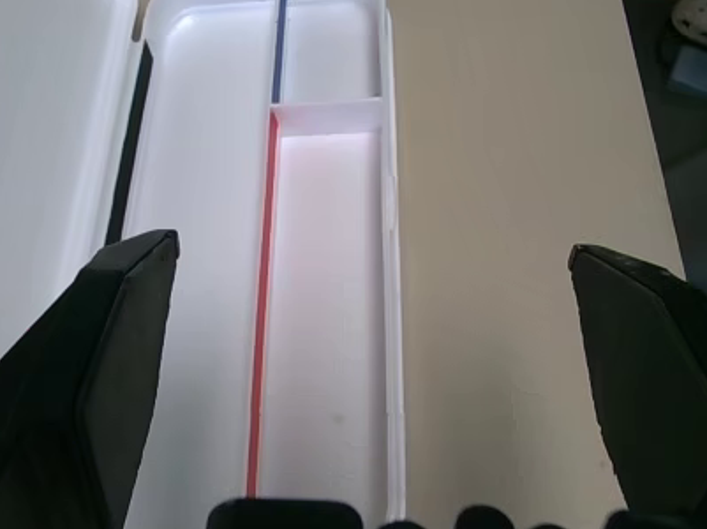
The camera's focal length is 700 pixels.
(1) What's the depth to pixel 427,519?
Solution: 0.177 metres from the camera.
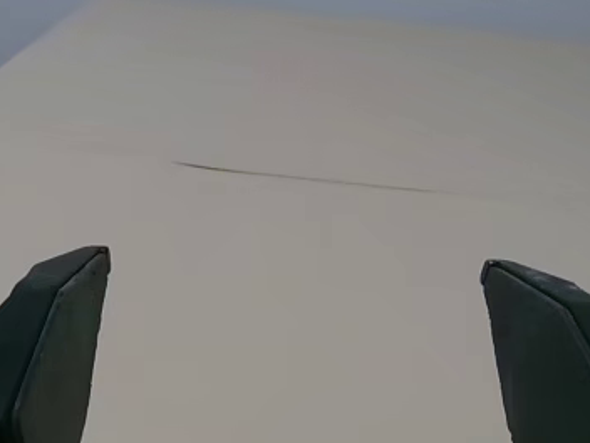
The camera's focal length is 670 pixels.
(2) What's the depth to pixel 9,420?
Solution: 0.073 metres from the camera.
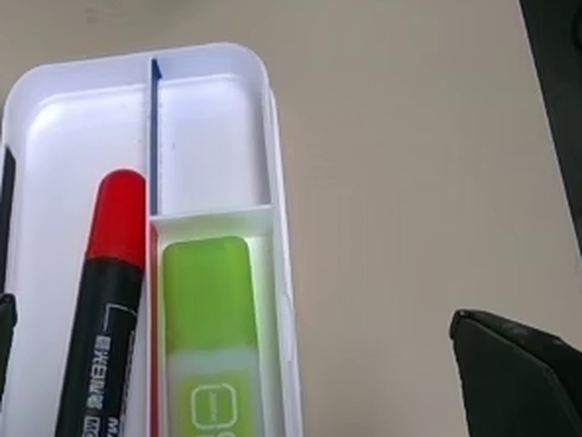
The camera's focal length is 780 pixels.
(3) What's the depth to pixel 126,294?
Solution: 0.216 metres from the camera.
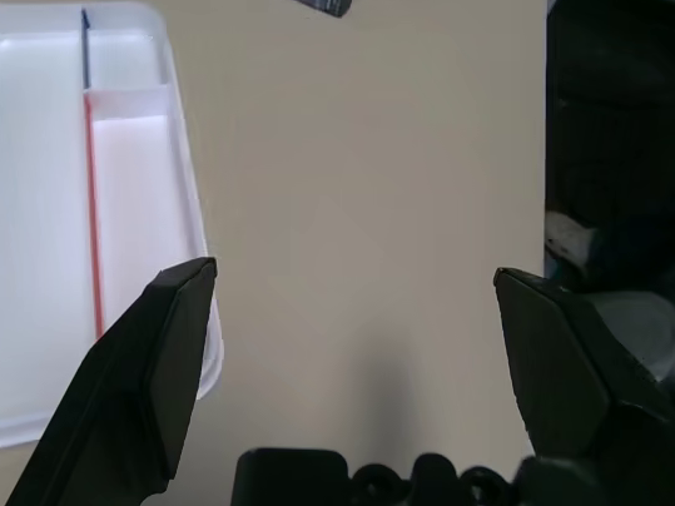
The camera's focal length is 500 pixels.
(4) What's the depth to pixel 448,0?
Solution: 0.328 metres from the camera.
